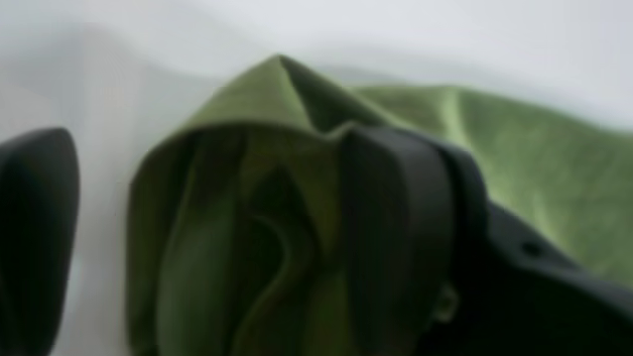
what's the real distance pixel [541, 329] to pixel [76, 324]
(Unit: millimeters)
~100 millimeters.
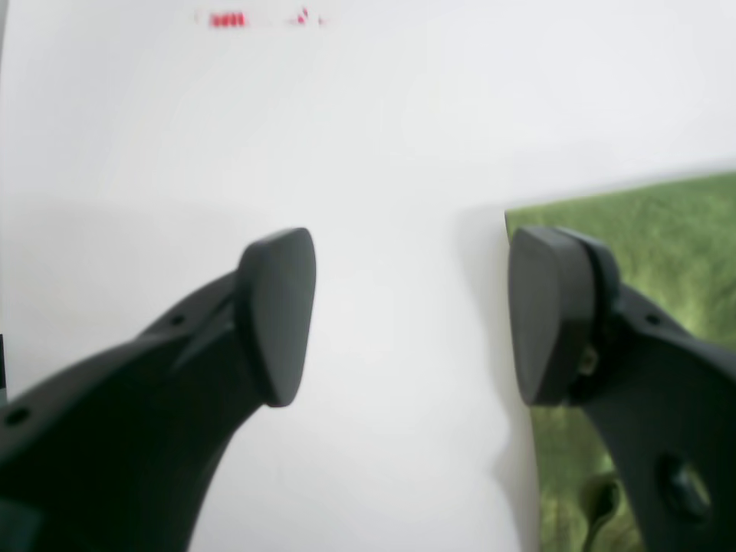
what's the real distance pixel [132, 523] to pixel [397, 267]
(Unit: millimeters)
~171 millimeters.
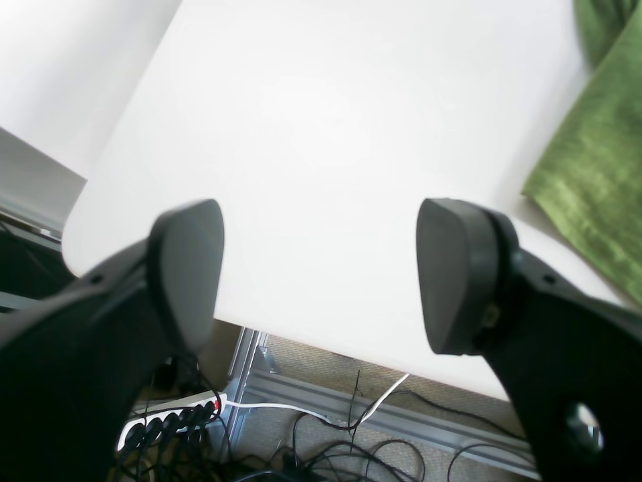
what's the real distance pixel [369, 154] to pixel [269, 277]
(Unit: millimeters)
~114 millimeters.
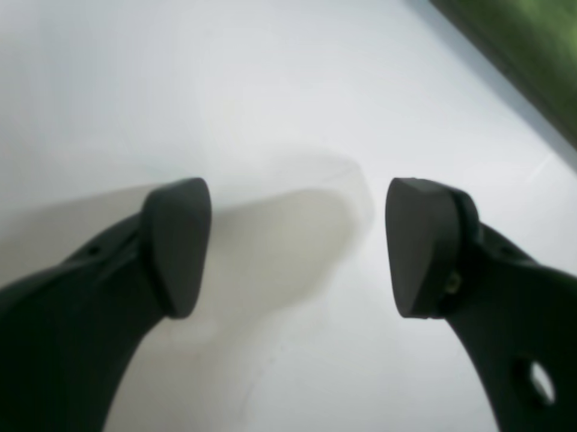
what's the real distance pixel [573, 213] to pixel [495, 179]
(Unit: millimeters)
~46 millimeters.
